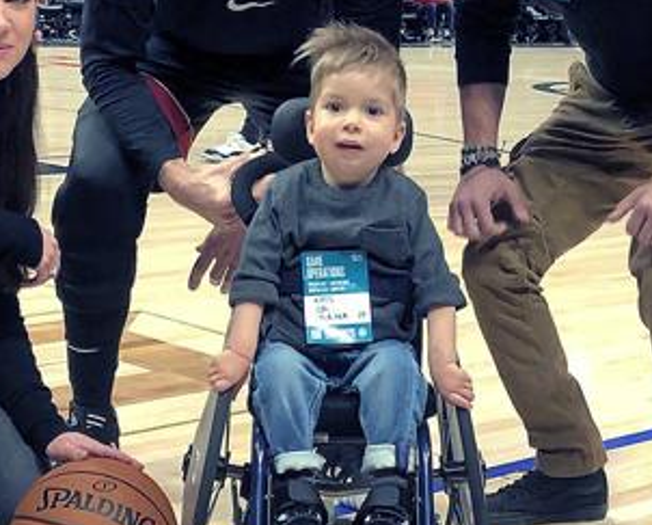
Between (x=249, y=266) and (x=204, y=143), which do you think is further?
(x=204, y=143)

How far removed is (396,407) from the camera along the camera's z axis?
2.56 meters

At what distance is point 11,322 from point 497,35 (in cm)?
120

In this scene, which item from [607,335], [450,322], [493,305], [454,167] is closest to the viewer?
[450,322]

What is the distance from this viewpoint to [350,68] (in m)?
2.68

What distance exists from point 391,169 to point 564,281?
2.89m

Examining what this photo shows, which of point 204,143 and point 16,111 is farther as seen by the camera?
point 204,143

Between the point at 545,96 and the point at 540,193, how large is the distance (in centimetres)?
1005

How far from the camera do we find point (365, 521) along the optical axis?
245 centimetres

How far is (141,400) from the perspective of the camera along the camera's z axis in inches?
158

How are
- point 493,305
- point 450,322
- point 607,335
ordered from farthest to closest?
point 607,335 > point 493,305 > point 450,322

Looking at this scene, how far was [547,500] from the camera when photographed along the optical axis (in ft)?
10.8

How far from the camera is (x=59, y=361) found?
4345mm

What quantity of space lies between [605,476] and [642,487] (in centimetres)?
18

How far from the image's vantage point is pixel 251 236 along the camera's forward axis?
2724mm

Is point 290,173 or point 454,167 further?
point 454,167

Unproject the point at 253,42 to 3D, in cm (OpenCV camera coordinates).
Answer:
(-16, -48, 350)

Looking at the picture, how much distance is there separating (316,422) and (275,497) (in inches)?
5.6

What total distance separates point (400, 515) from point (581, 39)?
4.06 feet

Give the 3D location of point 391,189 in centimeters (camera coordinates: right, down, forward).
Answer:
(11, -13, 278)

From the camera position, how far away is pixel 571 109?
3.40 metres

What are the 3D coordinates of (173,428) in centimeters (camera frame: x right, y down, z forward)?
(-36, 39, 379)

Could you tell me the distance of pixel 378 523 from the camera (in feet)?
7.97
